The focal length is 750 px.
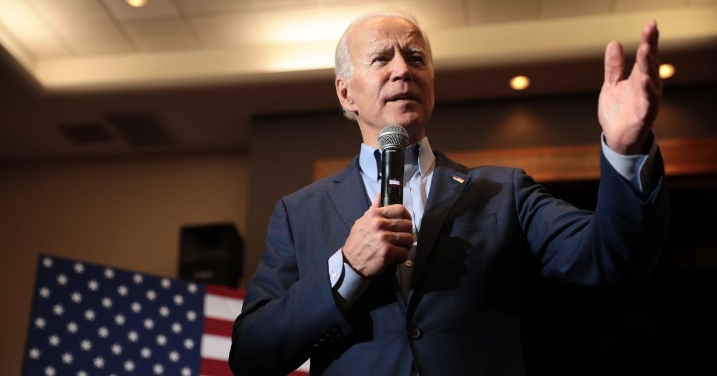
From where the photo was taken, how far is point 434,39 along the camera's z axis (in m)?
5.03

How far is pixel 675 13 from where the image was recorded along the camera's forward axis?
488cm

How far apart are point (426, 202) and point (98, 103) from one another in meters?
4.39

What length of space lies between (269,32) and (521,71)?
172 cm

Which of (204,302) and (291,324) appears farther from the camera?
(204,302)

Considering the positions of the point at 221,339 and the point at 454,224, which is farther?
the point at 221,339

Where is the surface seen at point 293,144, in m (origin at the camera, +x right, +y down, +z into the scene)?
(-0.48, -0.32, 5.50)

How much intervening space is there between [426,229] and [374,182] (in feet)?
0.93

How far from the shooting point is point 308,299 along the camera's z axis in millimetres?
1363

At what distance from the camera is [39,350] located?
356cm

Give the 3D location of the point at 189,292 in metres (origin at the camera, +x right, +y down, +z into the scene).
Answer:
(-0.88, 0.54, 3.91)

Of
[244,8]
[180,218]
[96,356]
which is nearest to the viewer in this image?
[96,356]

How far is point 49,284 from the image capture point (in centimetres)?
370

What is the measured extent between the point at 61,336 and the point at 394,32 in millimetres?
2598

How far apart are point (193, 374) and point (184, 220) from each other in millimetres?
2626

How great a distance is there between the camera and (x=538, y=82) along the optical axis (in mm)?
5180

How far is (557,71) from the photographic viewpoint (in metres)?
5.04

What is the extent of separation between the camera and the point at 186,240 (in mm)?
5332

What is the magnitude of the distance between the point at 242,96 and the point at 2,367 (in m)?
2.78

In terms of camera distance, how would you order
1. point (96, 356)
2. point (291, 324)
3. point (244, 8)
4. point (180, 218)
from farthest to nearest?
point (180, 218), point (244, 8), point (96, 356), point (291, 324)

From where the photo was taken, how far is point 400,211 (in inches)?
51.3

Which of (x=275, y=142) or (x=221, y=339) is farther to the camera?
(x=275, y=142)

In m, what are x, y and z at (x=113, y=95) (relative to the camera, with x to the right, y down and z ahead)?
(-1.74, -0.65, 5.30)
